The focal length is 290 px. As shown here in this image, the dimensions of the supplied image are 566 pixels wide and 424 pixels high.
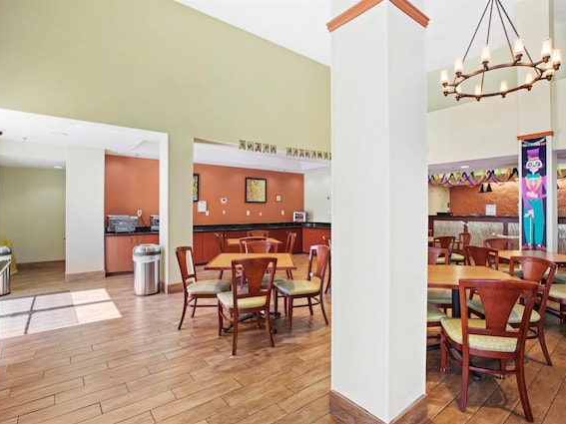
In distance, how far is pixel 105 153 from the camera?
6.43 metres

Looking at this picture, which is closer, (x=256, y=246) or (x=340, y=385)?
(x=340, y=385)

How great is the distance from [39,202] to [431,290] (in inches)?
348

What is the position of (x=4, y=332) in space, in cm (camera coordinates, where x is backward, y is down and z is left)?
(-340, 135, 311)

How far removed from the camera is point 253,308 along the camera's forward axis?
288 centimetres

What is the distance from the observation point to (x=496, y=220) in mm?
7354

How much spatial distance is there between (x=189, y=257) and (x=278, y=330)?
2.10 metres

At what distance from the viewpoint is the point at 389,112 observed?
159 cm

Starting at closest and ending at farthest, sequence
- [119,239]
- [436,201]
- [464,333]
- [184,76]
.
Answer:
[464,333], [184,76], [119,239], [436,201]

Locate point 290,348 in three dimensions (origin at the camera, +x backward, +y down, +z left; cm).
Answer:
(-289, 135, -8)

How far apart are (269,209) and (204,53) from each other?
4.93 m

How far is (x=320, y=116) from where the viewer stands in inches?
266

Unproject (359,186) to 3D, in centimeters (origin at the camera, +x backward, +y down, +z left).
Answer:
(-174, -16, -46)

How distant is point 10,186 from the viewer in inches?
282

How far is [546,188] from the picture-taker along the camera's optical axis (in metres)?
5.03

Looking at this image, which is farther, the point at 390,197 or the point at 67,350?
the point at 67,350

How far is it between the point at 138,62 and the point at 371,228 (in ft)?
14.9

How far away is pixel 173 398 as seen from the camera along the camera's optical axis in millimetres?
2158

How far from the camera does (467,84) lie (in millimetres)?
7028

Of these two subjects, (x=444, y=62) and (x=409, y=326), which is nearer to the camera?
(x=409, y=326)

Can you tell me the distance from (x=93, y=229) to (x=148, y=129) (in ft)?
8.90

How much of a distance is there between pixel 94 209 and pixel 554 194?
339 inches

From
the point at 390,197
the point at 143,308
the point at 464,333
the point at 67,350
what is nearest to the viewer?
the point at 390,197
